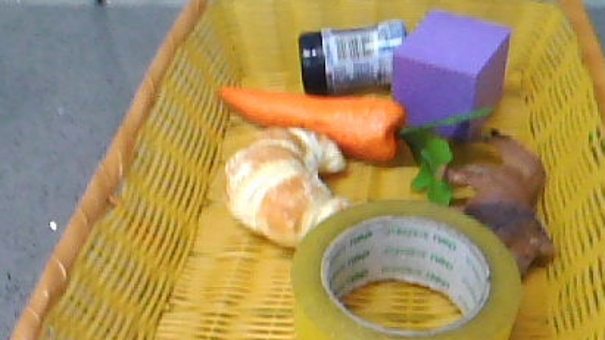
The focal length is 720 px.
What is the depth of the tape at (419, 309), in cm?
33.1
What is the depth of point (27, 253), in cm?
46.3
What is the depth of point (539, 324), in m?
0.389
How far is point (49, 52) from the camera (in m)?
0.662
